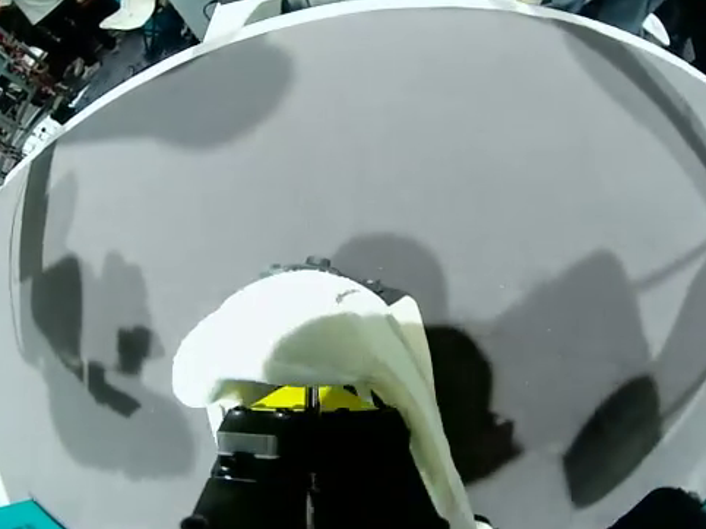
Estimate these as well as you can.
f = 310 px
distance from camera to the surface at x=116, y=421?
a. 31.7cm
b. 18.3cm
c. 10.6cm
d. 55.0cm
b
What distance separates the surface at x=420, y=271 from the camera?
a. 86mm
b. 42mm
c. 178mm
c
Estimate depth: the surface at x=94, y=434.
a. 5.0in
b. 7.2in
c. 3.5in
b
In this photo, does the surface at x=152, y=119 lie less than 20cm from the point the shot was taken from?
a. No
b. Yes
a
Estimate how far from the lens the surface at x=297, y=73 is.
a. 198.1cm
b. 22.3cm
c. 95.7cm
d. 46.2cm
b
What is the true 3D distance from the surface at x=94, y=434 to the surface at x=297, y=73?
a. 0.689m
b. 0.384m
b
